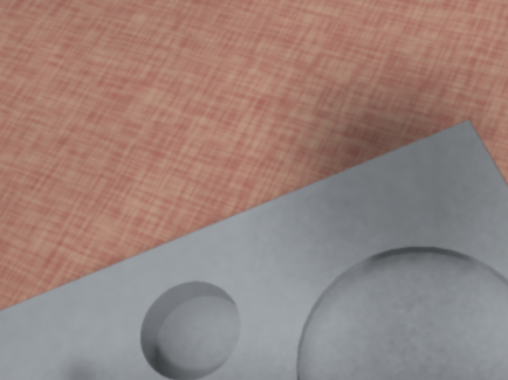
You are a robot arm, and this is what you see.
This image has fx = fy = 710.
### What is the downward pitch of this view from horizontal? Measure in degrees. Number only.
58

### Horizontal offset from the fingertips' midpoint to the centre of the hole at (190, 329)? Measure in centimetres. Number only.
4

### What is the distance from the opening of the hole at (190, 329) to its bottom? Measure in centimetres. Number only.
1

